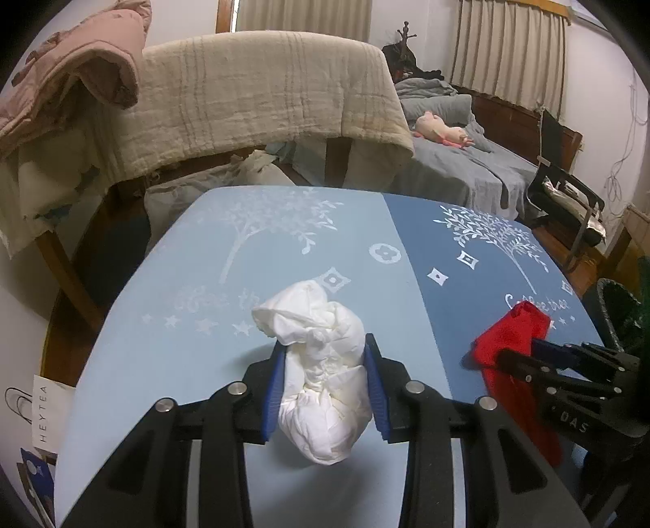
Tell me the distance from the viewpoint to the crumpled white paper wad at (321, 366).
0.103 m
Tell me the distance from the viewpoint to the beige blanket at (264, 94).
0.395 m
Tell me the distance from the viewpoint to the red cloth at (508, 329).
0.166 m
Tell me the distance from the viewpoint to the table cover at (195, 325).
0.170 m
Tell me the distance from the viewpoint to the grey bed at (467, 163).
0.803 m
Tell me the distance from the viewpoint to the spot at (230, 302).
0.190 m
